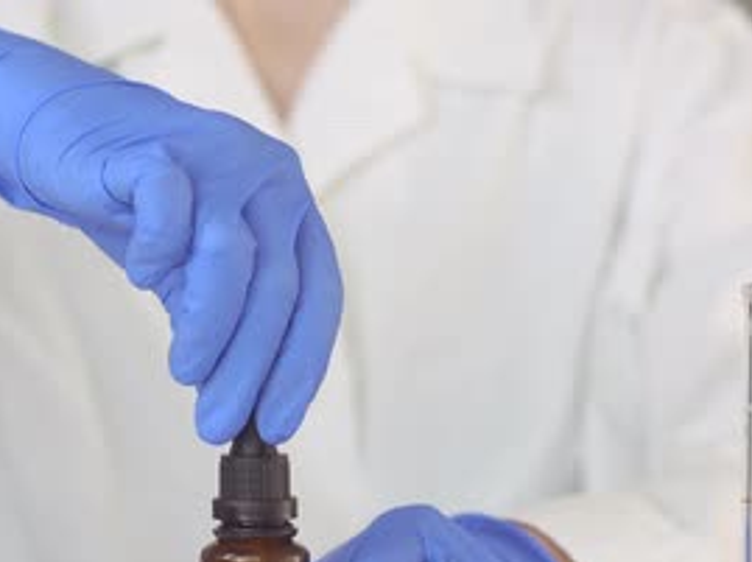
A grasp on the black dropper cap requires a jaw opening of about 21 millimetres.
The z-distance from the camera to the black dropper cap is 886 millimetres.
